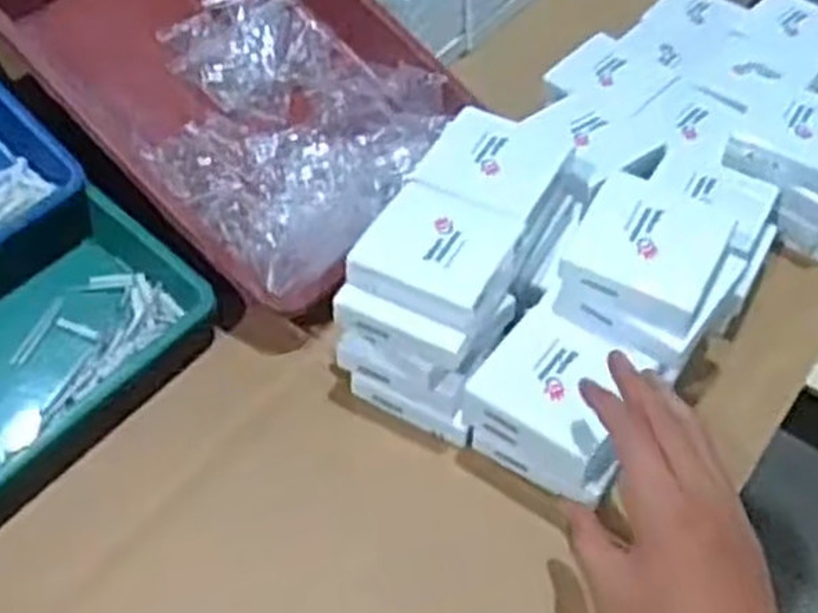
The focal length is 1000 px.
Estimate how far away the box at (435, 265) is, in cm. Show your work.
Opposite edges: (365, 230), (509, 290)
Physical size ≈ 9.7 cm
Size in pixels = √((509 − 365)² + (290 − 230)²) = 156 px
Distance = focal length × physical size / size in pixels = 1000 × 9.7 / 156 = 62.2 cm
